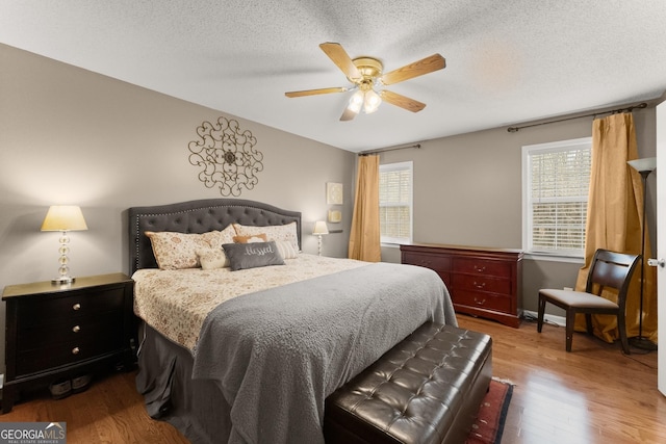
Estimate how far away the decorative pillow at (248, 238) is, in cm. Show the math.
Endpoints: (233, 239), (267, 237)
Physical size ~ 36.6 cm
Size in pixels = sqrt((267 - 233)**2 + (239 - 237)**2) = 34 px
Focal length ~ 280 px
Depth = focal length * physical size / size in pixels = 280 * 36.6 / 34 = 301.4 cm
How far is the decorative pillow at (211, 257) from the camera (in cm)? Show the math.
Endpoints: (199, 260), (228, 260)
Physical size ~ 27.0 cm
Size in pixels = 228 - 199 = 29 px
Depth = focal length * physical size / size in pixels = 280 * 27.0 / 29 = 260.7 cm
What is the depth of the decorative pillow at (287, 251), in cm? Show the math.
Endpoints: (277, 249), (298, 249)
Physical size ~ 23.6 cm
Size in pixels = 298 - 277 = 21 px
Depth = focal length * physical size / size in pixels = 280 * 23.6 / 21 = 314.7 cm
